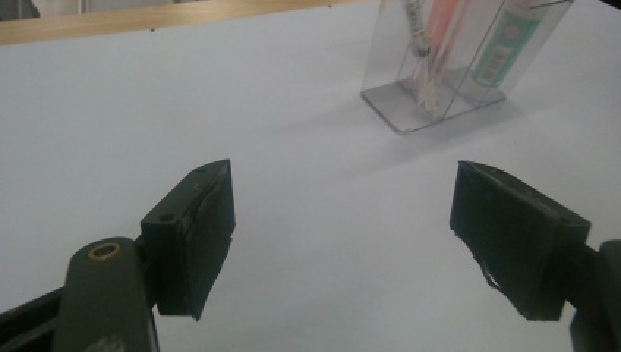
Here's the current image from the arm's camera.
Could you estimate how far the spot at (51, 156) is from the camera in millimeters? Roughly 204mm
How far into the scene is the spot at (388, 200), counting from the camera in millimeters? Roughly 202mm
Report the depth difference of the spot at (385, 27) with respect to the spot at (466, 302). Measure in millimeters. Roughly 62mm
